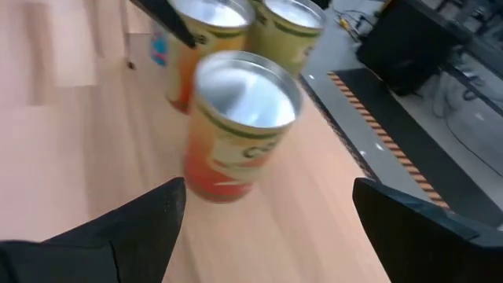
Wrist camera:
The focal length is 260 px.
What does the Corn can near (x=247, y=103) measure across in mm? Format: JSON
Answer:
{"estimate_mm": 64}
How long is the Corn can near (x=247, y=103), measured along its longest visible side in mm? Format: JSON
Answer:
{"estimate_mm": 117}
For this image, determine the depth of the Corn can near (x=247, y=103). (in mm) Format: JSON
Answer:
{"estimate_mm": 160}
